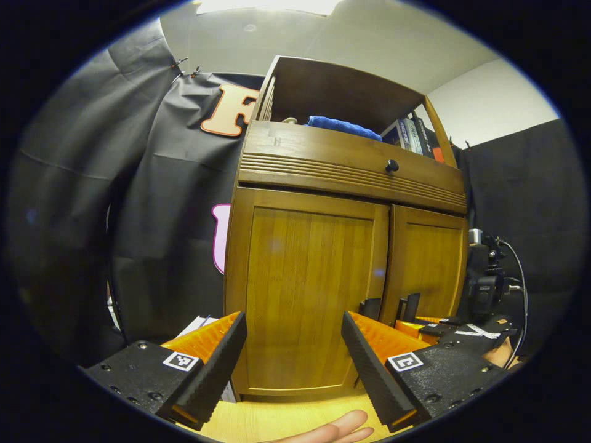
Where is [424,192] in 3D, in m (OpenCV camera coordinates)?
(0.273, -0.070, 0.349)

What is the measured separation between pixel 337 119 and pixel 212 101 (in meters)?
0.568

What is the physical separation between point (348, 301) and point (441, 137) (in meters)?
0.627

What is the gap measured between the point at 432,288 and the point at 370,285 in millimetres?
174

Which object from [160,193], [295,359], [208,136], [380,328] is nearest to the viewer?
[380,328]

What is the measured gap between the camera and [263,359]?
0.837 ft

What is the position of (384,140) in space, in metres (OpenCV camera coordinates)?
(0.362, -0.376, 0.682)

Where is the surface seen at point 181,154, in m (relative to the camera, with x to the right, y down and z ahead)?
(-0.386, -0.259, 0.552)

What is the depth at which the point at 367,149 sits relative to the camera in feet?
1.137

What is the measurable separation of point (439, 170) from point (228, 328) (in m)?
0.531

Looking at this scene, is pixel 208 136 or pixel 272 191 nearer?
pixel 272 191

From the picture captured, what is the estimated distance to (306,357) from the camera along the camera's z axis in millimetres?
267

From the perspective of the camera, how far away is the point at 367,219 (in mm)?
320

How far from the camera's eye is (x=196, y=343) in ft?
0.278

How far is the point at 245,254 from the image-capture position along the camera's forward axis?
27.3 centimetres

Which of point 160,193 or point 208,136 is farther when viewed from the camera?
point 208,136

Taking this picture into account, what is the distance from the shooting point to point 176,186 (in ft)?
1.743

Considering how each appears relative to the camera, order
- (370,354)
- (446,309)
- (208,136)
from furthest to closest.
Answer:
(208,136), (446,309), (370,354)

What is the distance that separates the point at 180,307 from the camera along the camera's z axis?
1.696ft

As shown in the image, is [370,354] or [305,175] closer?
[370,354]

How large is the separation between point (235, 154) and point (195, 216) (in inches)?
12.02

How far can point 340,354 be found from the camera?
277 millimetres

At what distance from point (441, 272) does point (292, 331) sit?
13.56 inches
